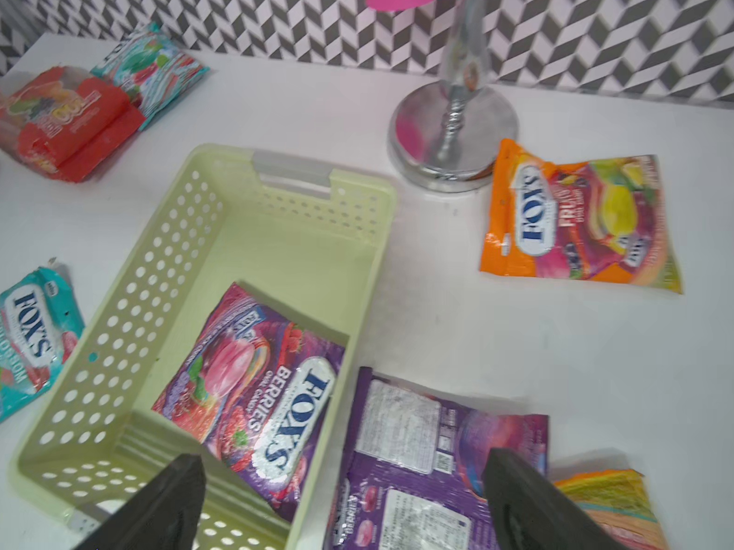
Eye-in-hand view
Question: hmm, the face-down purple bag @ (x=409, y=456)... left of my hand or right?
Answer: right

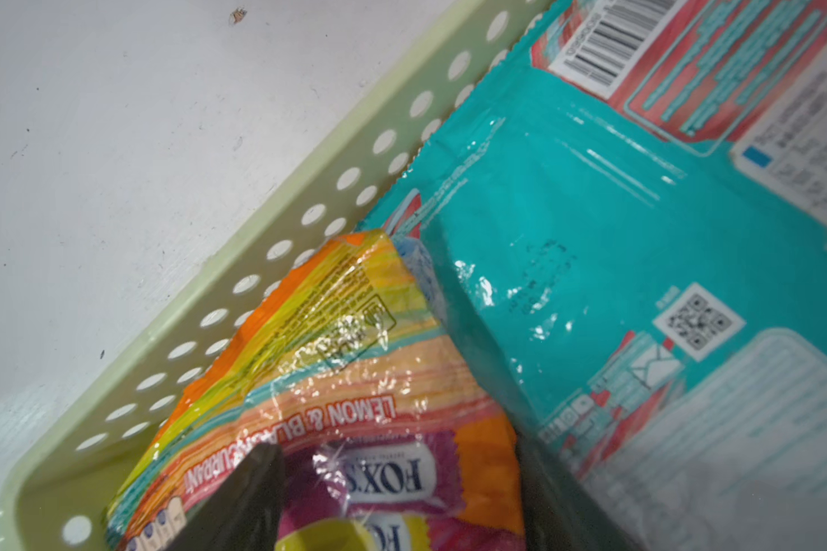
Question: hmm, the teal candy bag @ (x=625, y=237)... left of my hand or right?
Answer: right

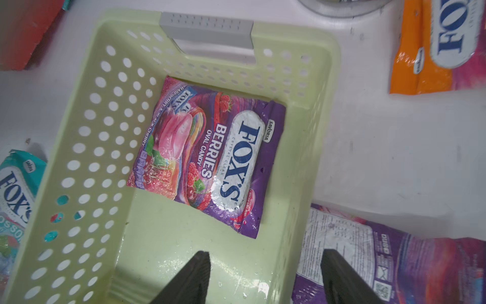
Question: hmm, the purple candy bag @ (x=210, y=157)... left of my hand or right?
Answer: left

